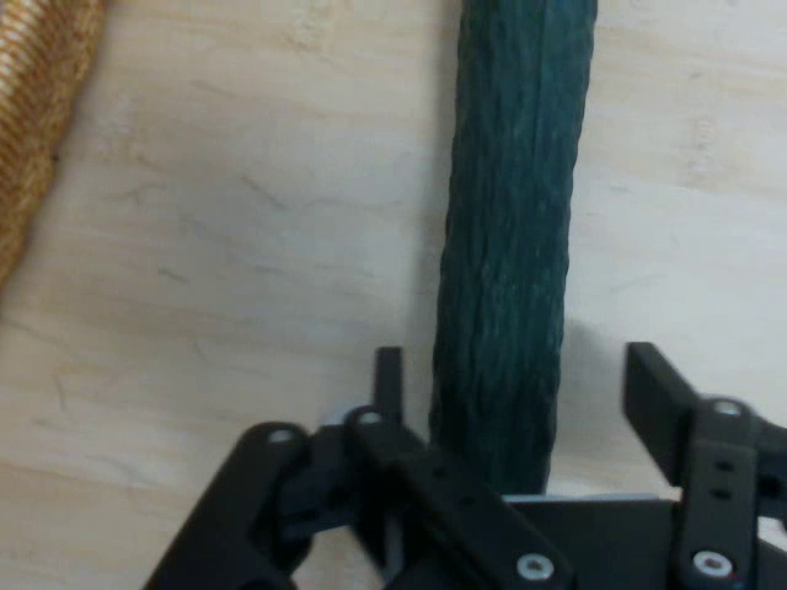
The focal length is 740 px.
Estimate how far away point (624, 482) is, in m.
0.228
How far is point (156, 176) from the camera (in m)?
0.243
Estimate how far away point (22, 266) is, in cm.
23.8
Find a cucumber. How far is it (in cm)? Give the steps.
Position in the image: (525, 49)
Edges: (446, 236), (567, 248)
Span in pixels = √((567 − 446)² + (248 − 236)²) = 122 px
True span ≈ 3.5 cm
Depth = focal length × true span ÷ span in pixels = 740 × 3.5 ÷ 122 = 21.2 cm
